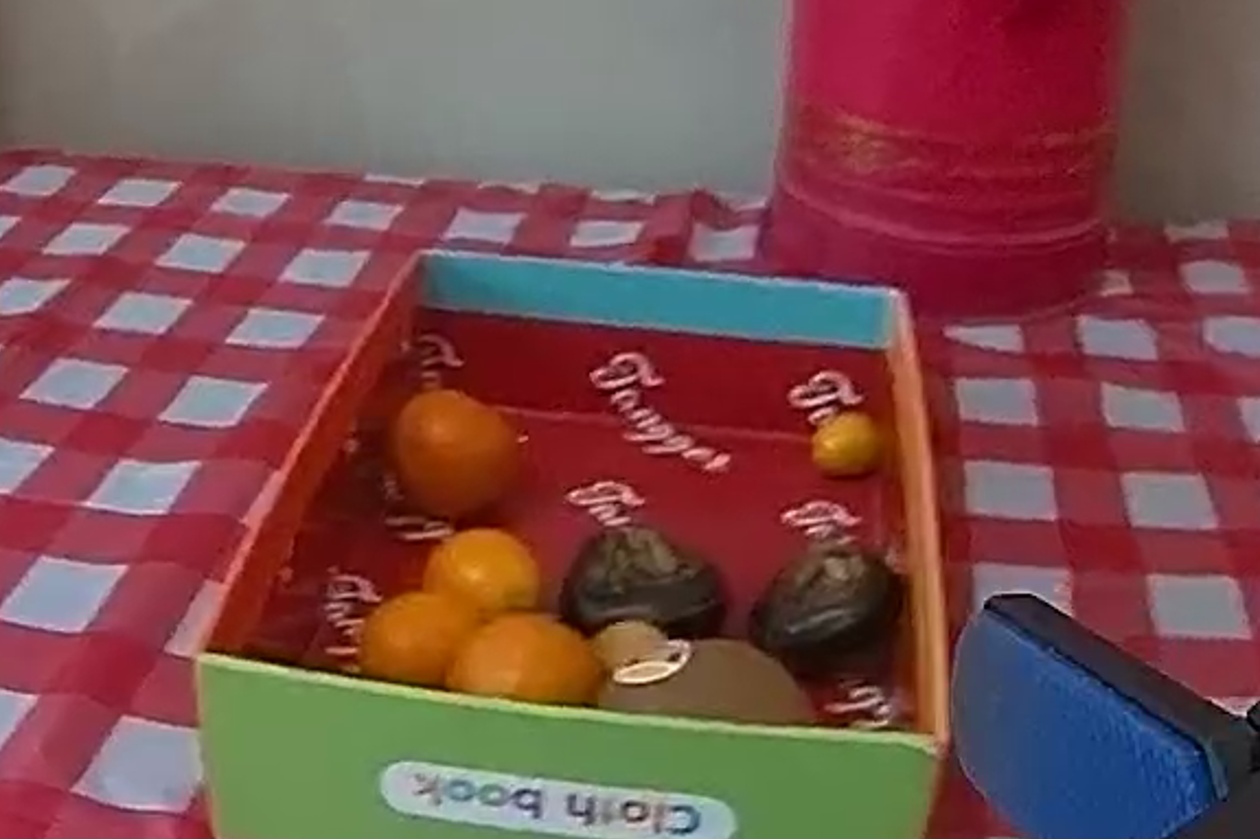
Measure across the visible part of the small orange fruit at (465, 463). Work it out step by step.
Actual size ≈ 4.0 cm
Endpoints: (391, 422), (508, 487)
Size in the image = √((508 - 391)² + (487 - 422)²) = 134 px
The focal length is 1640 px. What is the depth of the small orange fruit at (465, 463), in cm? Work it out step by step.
Distance from the camera = focal length · actual size / size in the image = 1640 · 4.0 / 134 = 49.0 cm
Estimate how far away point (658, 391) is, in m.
0.55
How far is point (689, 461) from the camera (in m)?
0.53
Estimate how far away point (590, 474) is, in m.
0.53
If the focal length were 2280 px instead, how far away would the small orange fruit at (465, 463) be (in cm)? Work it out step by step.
Distance from the camera = focal length · actual size / size in the image = 2280 · 4.0 / 134 = 68.1 cm
